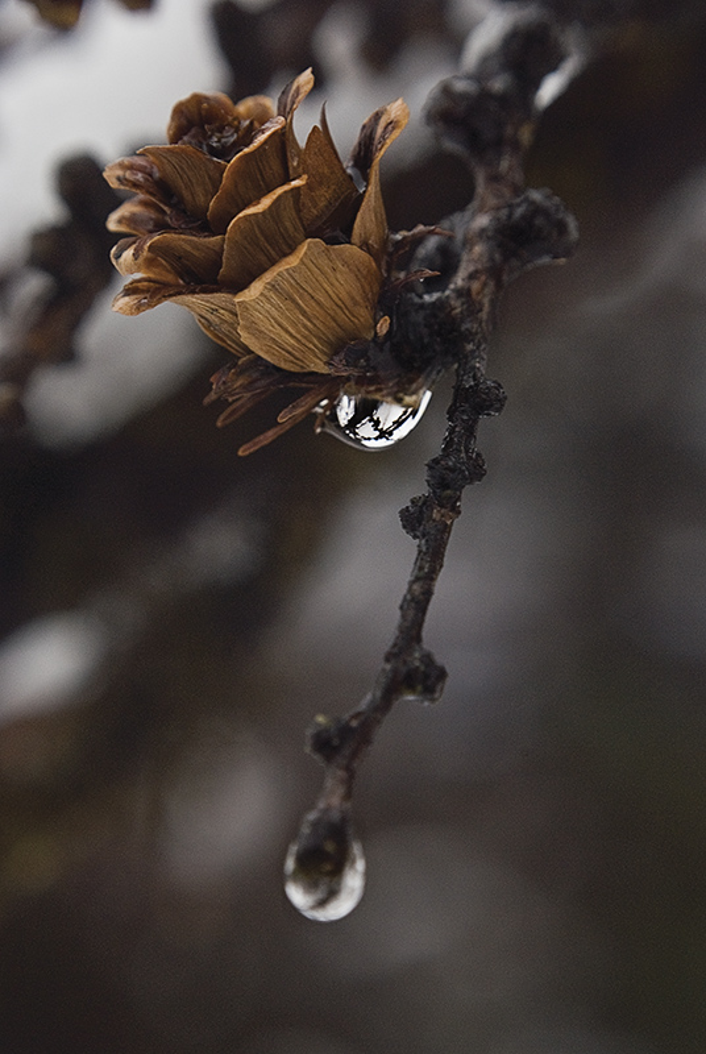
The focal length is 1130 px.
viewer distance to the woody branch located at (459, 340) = 6.3 cm.
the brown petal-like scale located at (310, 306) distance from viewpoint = 5.9 cm.
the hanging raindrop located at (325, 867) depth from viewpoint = 5.5 cm.
